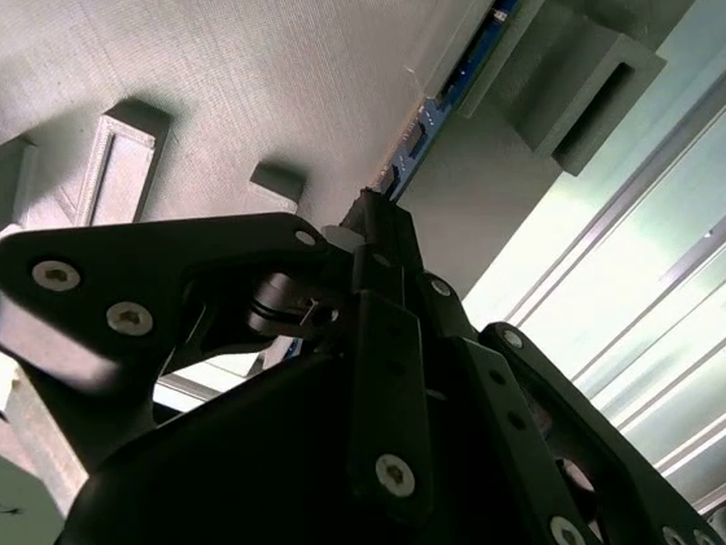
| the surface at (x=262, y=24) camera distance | 5.7 in |
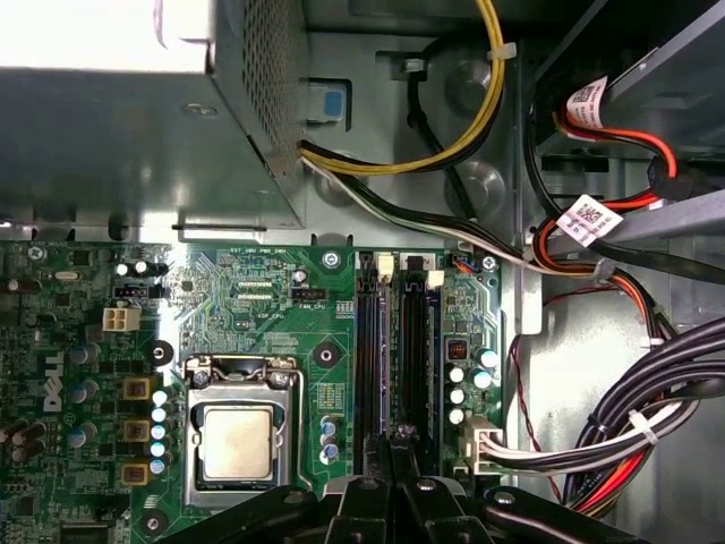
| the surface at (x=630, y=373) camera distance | 6.4 in |
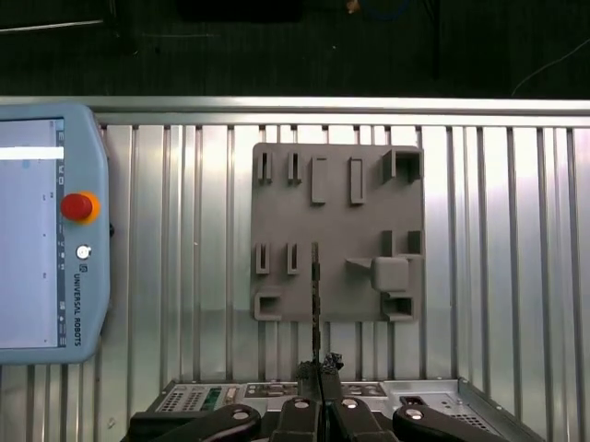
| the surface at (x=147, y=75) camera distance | 50.6 in |
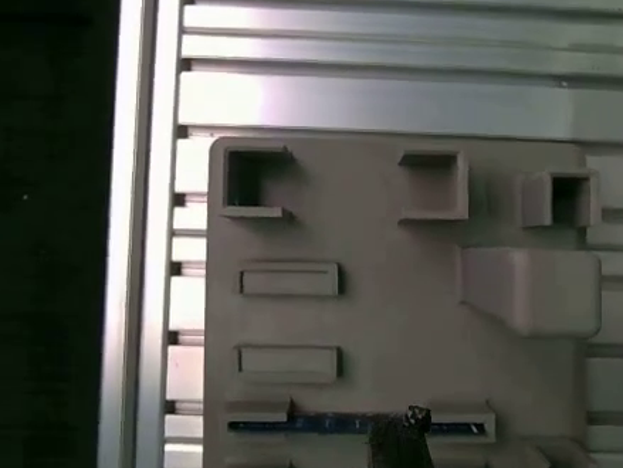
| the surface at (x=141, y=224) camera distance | 13.4 in |
